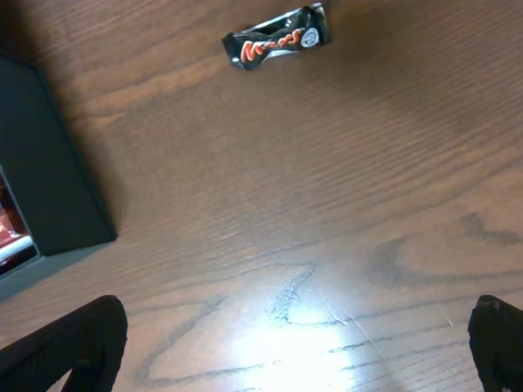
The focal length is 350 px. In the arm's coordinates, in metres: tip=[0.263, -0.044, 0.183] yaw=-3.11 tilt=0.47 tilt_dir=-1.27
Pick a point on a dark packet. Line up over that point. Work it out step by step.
Dark packet: at (295, 32)
Going straight down, the gripper lands at: (329, 242)
Error right in the picture ≈ -0.024 m
Error up in the picture ≈ 0.160 m
Picture right, in the arm's axes = (cos(yaw), sin(yaw)) = (cos(-3.11), sin(-3.11)) = (-1.000, -0.032)
Picture up, in the arm's axes = (-sin(yaw), cos(yaw)) = (0.032, -1.000)
Move = error right · picture right + error up · picture up = -0.024 · (-1.000, -0.032) + 0.160 · (0.032, -1.000) = (0.029, -0.159) m
Target = tip + move = (0.263, -0.044) + (0.029, -0.159) = (0.292, -0.203) m
Distance to move = √(0.029² + (-0.159)²) = 0.162 m
Already lined up (within 0.02 m)? 0.162 ≥ 0.02, so no
